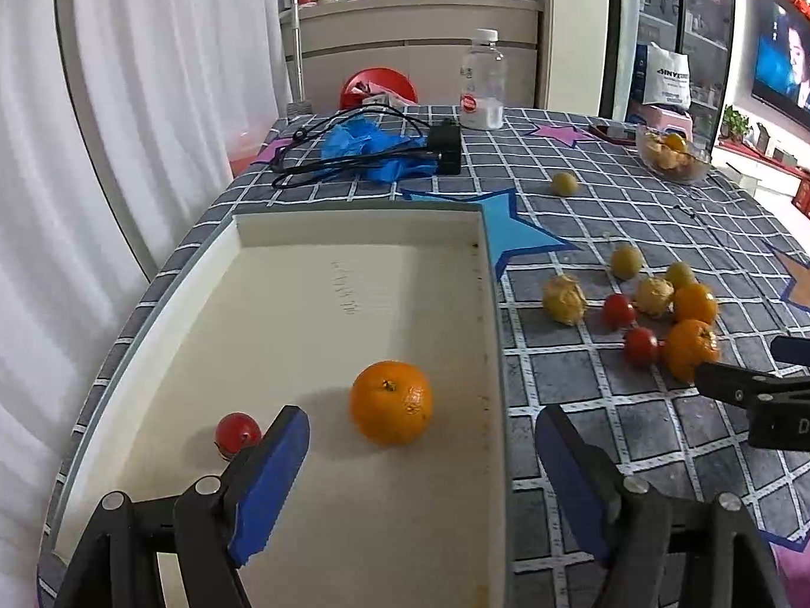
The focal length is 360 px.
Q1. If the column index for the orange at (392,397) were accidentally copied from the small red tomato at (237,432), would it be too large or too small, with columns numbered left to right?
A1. too small

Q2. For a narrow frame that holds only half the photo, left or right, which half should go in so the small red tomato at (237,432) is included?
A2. left

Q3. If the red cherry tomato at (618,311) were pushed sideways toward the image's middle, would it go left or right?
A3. left

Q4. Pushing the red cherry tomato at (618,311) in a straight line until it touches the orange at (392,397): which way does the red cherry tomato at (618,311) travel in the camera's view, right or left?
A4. left

